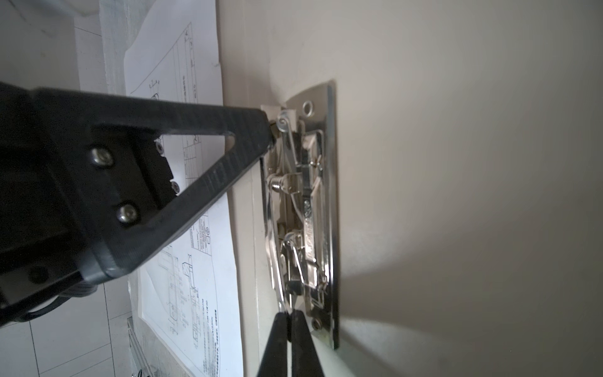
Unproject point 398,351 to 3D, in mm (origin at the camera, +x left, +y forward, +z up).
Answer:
(-38, 75, -50)

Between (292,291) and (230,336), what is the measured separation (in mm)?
91

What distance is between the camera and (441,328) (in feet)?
0.217

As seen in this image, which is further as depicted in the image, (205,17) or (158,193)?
(205,17)

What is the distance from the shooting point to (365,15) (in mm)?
66

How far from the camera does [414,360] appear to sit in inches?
2.89

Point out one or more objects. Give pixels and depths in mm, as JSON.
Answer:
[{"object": "silver metal clip", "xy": [313, 212], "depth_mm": 90}]

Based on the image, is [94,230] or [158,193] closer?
[94,230]

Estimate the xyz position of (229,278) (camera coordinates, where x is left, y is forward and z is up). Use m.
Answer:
(0.044, 0.150, -0.051)

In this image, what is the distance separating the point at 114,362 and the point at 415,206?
2.739ft

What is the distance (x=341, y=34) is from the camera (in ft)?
0.236

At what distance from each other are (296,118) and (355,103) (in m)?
0.029

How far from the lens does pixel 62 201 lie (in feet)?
0.257

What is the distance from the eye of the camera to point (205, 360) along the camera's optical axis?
0.197 metres

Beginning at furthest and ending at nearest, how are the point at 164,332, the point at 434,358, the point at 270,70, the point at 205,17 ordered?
the point at 164,332, the point at 205,17, the point at 270,70, the point at 434,358

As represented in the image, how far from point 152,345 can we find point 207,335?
29.3 cm

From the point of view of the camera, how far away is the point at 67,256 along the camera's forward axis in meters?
0.085

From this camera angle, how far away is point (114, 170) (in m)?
0.086
